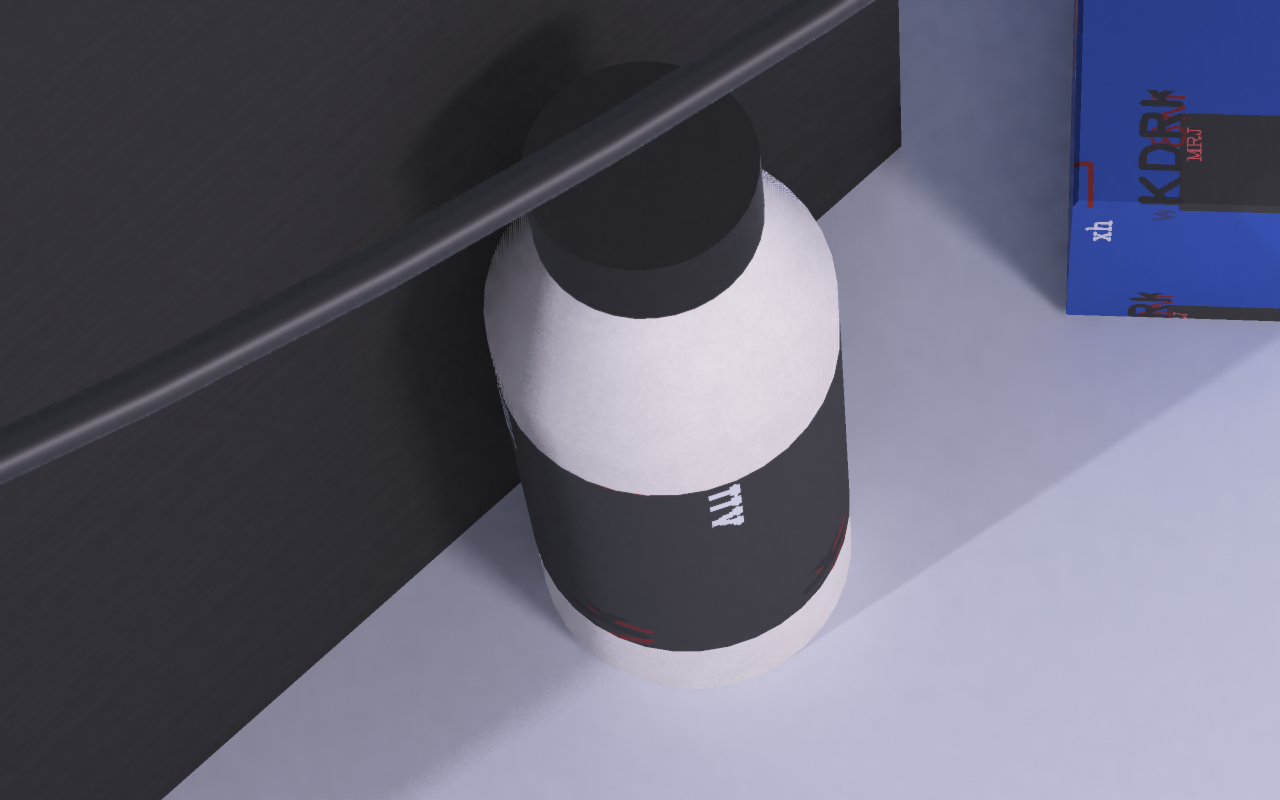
Q1. Could you estimate how far the bottle @ (x=675, y=396) is from the camera, in mm? Return JSON.
A1. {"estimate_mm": 479}

Q2. How far would I have to move to get from the point at (x=823, y=161) to the bottle @ (x=675, y=396) in a straight line, in mm? Return JSON.
A2. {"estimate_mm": 108}

Q3. How far back from the lens is the point at (x=747, y=623), in mm? Return JSON.
A3. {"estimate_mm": 540}

Q4. Which is more close to camera, the point at (x=877, y=340) or the point at (x=364, y=324)? Return JSON.
A4. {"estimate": "point at (x=364, y=324)"}

Q5. Which sits in front relative to the camera, the point at (x=823, y=161) or the point at (x=814, y=410)? Return JSON.
A5. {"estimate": "point at (x=814, y=410)"}

Q6. How much further from the camera does the point at (x=139, y=798) appear to be than the point at (x=793, y=25), in mm? Return JSON.
A6. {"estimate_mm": 299}

Q7. What's the 3D distance the point at (x=814, y=410) to the point at (x=747, y=623), in mm? Return JSON.
A7. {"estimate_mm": 52}

